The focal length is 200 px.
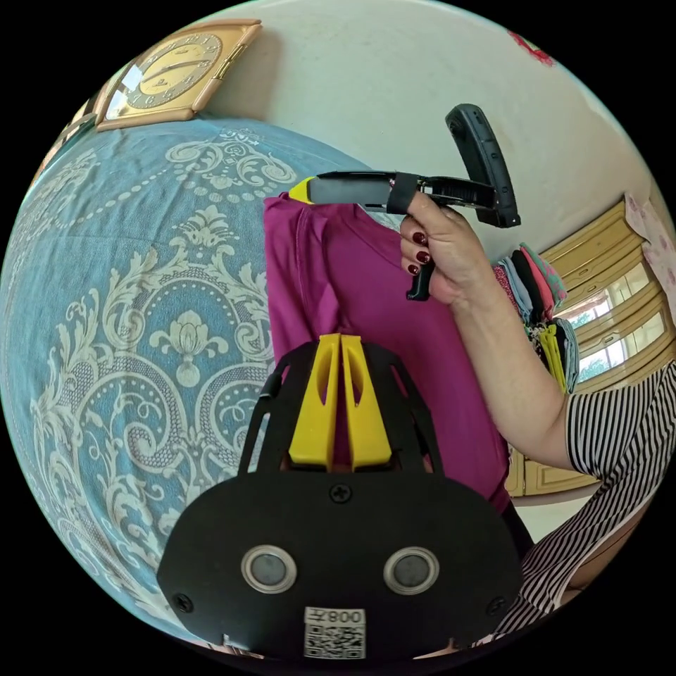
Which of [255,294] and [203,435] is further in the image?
[255,294]

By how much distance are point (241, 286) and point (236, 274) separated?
19 millimetres

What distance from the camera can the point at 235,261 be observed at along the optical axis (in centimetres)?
22.7

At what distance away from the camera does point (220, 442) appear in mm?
157

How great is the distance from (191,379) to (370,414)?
18.0 cm

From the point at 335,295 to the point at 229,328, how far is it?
0.152 m

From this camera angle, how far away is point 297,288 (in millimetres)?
256

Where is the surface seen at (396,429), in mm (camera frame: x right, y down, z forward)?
(21, 32, 70)

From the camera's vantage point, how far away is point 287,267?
254 millimetres

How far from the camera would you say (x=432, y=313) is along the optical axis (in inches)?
17.36

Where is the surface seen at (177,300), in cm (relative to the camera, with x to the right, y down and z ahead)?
(-18.0, -5.0, 17.3)

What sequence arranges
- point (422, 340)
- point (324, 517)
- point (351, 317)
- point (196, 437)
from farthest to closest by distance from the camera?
point (422, 340)
point (351, 317)
point (196, 437)
point (324, 517)

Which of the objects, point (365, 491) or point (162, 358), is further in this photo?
point (162, 358)

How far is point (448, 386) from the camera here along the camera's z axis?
1.252 feet

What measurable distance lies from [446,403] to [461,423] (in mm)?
77

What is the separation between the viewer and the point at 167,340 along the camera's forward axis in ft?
0.512

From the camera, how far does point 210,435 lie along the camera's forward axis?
0.154 metres

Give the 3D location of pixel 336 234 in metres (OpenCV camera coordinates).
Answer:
(-0.007, -0.213, 0.347)

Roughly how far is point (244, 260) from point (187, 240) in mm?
88

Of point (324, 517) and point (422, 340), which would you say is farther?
point (422, 340)

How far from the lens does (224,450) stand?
0.156m

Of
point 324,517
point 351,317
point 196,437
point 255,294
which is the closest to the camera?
point 324,517

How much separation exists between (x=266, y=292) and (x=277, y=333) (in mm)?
63
